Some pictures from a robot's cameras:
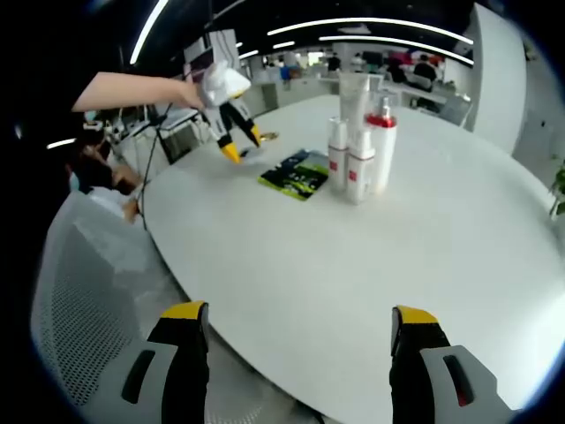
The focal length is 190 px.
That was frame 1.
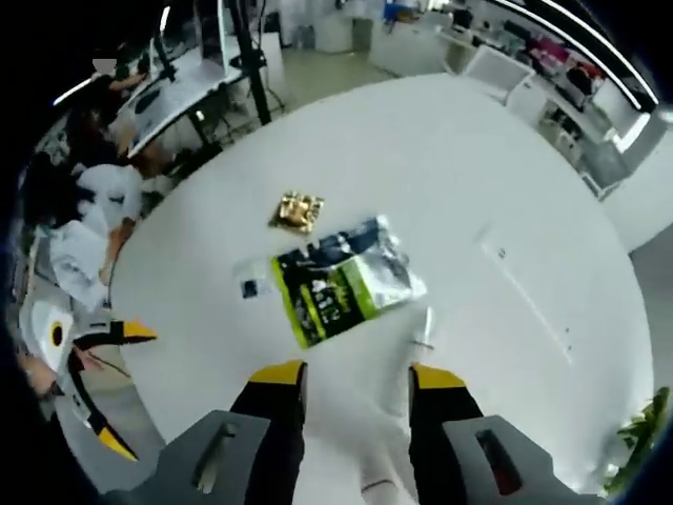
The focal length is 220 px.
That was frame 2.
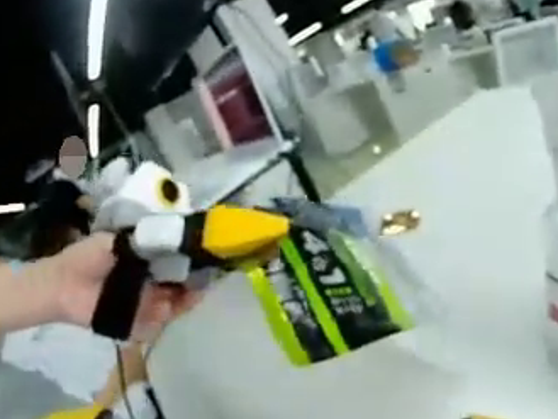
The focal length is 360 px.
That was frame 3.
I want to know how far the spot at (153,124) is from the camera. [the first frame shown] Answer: It's 25.0 inches away.
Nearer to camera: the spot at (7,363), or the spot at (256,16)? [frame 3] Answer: the spot at (7,363)
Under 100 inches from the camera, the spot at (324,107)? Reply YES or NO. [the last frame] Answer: NO
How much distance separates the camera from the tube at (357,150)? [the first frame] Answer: It's about 8.4 inches away.
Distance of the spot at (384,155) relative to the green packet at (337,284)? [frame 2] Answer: Around 9.1 inches.
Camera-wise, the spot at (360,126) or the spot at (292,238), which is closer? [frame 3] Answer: It's the spot at (292,238).
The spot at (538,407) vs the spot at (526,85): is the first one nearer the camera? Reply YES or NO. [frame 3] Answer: YES
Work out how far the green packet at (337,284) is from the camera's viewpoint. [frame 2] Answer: Approximately 10.1 inches.
